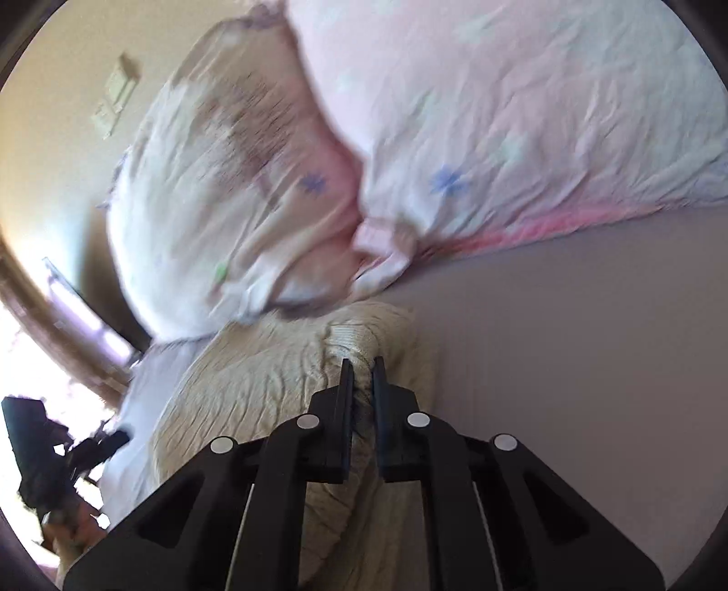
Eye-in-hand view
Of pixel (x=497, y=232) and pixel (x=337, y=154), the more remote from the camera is pixel (x=337, y=154).
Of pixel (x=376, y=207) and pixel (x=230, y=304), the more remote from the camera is pixel (x=230, y=304).
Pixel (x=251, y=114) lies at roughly 18 cm from the camera.
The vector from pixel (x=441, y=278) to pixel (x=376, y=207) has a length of 7 cm.
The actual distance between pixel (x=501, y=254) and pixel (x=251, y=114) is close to 22 cm.
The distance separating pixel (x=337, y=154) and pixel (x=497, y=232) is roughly 13 cm.
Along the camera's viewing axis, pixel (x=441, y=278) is 20 cm out.
